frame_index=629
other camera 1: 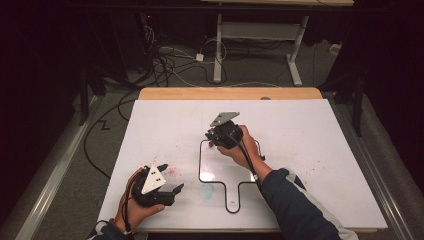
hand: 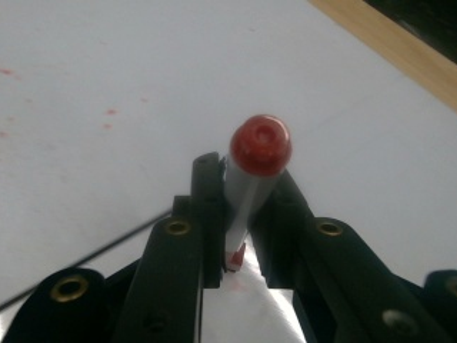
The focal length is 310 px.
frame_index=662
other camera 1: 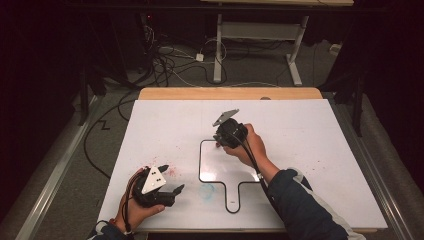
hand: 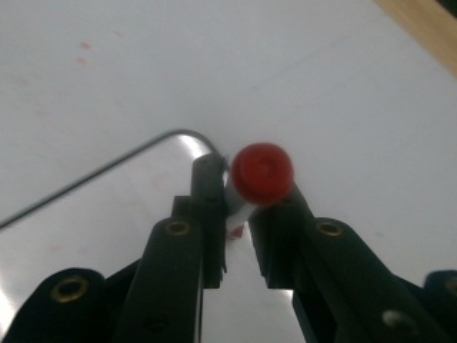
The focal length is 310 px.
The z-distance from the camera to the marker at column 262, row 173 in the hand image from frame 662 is 7.1 centimetres.
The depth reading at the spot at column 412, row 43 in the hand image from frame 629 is 33.8 centimetres.
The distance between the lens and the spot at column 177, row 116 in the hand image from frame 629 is 21.0 centimetres.
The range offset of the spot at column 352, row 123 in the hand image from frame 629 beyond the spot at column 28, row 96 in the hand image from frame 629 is 3.7 centimetres.
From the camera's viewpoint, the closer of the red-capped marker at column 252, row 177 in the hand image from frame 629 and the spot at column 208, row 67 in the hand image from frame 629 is the red-capped marker at column 252, row 177 in the hand image from frame 629.
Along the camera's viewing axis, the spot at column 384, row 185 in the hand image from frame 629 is 20.9 centimetres out.
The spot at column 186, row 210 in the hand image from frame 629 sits 8.7 centimetres from the camera.
